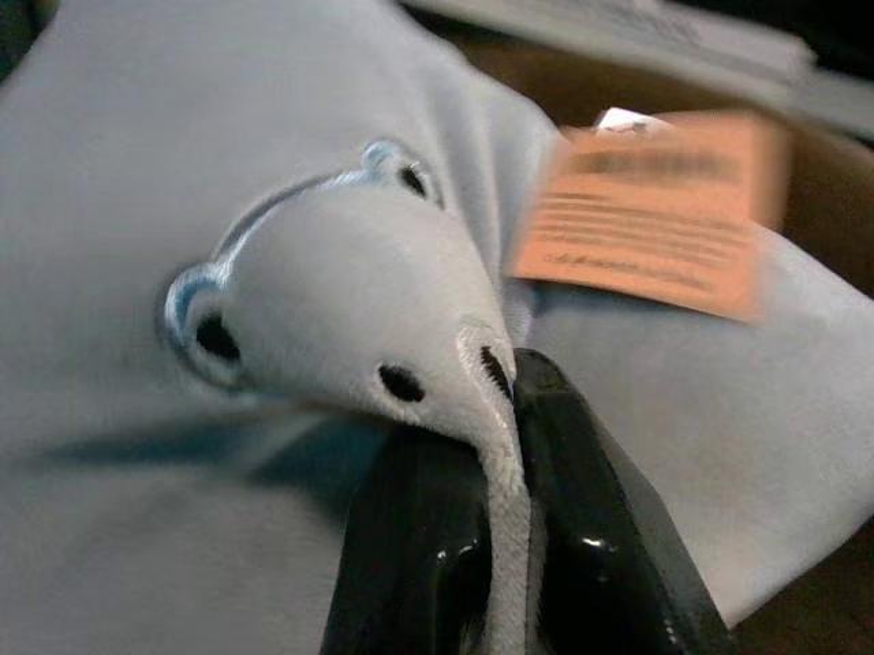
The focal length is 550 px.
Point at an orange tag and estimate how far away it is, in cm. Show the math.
Pixel: (654, 219)
Opposite edges: (546, 179), (757, 220)
Apparent span = √((757 − 546)² + (220 − 179)²) = 215 px
True span ≈ 4.7 cm
Depth = focal length × true span / apparent span = 550 × 4.7 / 215 = 12.0 cm
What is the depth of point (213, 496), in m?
0.09
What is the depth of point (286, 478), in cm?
8.6
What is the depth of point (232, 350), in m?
0.08
